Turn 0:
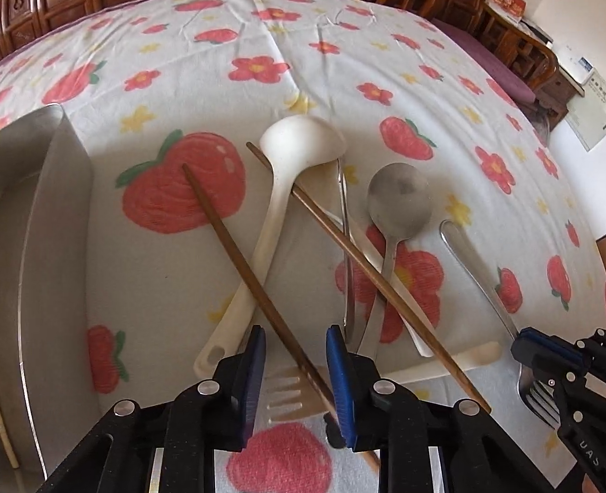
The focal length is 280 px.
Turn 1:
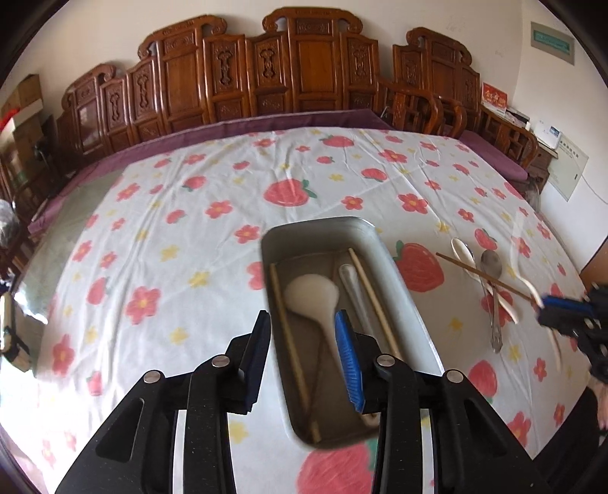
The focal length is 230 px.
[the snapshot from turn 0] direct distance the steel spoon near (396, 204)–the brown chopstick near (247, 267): 9.0 cm
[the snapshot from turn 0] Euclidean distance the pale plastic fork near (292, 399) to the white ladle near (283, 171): 11.5 cm
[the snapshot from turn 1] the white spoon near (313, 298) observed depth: 22.6 cm
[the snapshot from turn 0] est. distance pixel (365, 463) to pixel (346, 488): 1.6 cm
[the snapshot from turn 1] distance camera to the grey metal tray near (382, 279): 23.6 cm
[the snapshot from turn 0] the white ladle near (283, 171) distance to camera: 14.8 cm
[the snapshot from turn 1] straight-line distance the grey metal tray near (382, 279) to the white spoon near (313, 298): 7.7 cm
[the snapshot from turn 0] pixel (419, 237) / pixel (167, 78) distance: 24.5 cm
